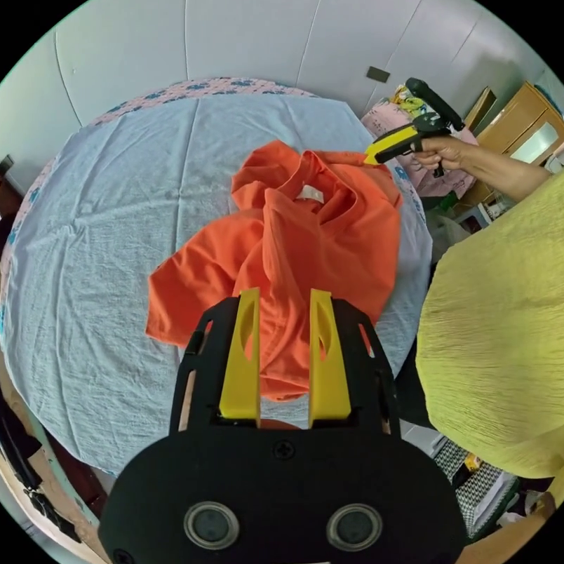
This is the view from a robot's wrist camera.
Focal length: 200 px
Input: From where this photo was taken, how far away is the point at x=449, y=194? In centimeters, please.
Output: about 173.9 cm
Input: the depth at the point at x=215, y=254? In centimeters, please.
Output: about 33.8 cm
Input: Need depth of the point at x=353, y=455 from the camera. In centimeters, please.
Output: about 4.1 cm
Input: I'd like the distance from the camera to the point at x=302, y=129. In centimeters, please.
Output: about 57.6 cm
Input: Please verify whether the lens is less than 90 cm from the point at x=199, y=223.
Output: yes
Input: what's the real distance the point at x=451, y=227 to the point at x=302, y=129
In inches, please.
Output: about 58.4 in
